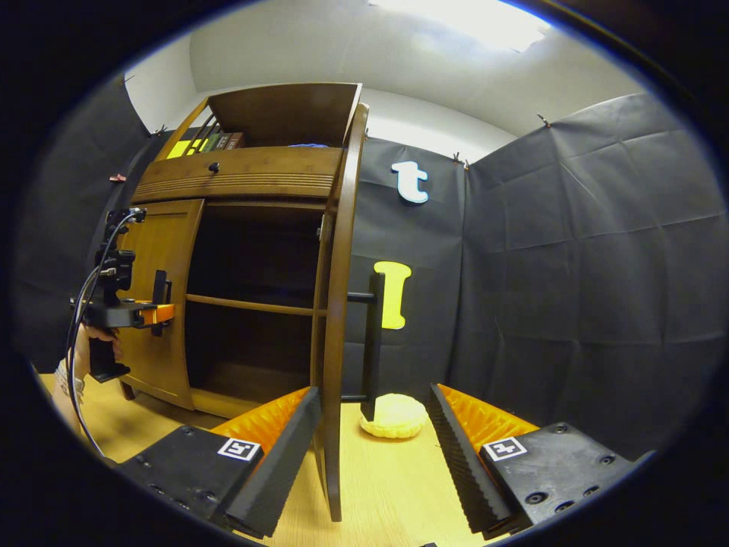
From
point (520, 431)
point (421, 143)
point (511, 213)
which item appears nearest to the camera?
point (520, 431)

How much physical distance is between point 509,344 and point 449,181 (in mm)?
996

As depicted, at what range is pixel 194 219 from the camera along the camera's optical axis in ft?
1.373

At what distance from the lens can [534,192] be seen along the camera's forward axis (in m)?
0.758

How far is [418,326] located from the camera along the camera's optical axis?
1069 mm

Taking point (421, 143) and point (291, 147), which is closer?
point (291, 147)

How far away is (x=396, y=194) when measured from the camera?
1.138 meters

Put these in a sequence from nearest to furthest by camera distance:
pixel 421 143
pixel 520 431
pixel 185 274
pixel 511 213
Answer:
pixel 520 431, pixel 185 274, pixel 511 213, pixel 421 143

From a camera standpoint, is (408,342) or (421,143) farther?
(421,143)

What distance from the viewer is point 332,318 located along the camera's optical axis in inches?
5.56

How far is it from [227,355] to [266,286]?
32.3cm

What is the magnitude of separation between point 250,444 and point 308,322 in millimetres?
743

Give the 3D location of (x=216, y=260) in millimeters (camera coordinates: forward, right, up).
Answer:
(749, -527, 53)

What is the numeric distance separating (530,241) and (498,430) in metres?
0.922

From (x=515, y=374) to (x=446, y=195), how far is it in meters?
1.029

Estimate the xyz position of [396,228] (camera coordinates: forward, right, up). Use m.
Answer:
(1.110, 0.146, 0.239)

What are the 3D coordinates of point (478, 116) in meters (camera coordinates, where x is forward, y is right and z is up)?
(2.019, 1.280, 2.065)

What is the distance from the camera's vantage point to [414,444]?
483 mm

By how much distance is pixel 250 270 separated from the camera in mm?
762

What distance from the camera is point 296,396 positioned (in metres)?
0.130

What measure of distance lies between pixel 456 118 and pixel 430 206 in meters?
1.668

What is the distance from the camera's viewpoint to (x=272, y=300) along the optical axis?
75.7 cm
